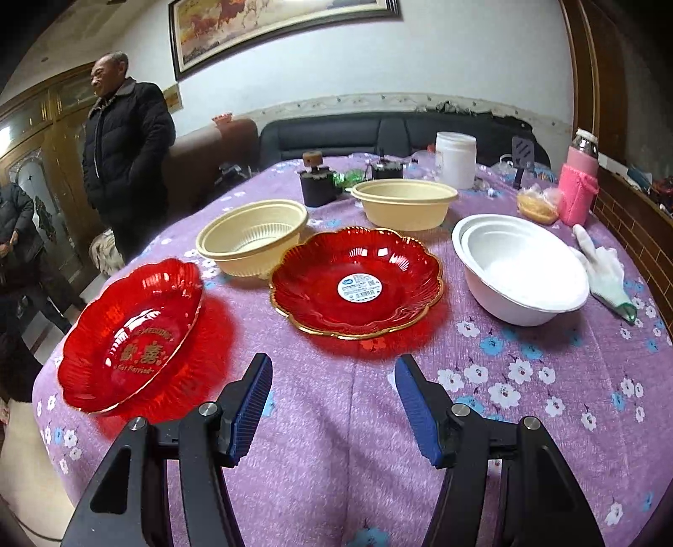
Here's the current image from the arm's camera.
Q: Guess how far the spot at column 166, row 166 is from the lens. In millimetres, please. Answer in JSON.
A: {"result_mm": 1028}
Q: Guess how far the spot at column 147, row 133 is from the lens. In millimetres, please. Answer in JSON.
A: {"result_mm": 699}
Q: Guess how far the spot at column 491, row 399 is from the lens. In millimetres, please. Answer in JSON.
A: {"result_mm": 152}
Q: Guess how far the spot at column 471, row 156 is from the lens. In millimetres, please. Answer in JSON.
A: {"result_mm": 388}
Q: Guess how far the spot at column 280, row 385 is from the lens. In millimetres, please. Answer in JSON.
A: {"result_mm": 186}
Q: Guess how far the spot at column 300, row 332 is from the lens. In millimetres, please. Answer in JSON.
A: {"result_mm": 225}
